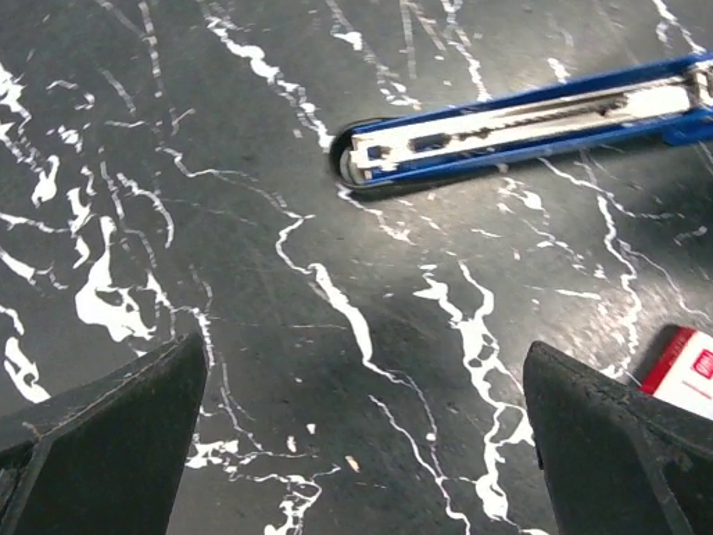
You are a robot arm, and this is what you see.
pixel (219,270) camera depth: 25 cm
foreground pick, pixel (366,387) vs pixel (620,442): Pixel (620,442)
pixel (340,395) depth from viewpoint: 24 cm
measured distance pixel (366,387) to pixel (620,442): 16 cm
pixel (255,433) distance to camera: 25 cm
line length pixel (572,31) to pixel (361,440): 20 cm
